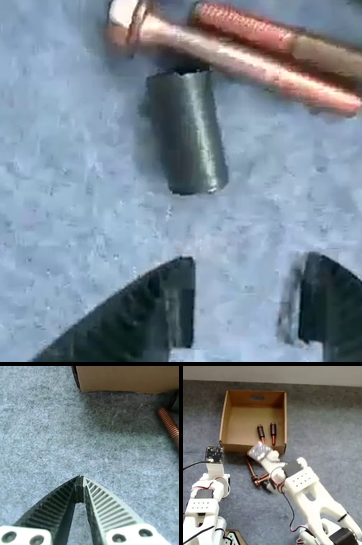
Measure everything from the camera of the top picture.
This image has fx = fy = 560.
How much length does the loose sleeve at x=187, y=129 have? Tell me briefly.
From one end to the other, the loose sleeve at x=187, y=129 is roughly 0.039 m.
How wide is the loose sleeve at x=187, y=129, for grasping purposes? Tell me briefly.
To fit around the loose sleeve at x=187, y=129, the fingers should spread 0.018 m.
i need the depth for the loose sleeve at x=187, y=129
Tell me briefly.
The range from the camera to the loose sleeve at x=187, y=129 is 0.168 m.
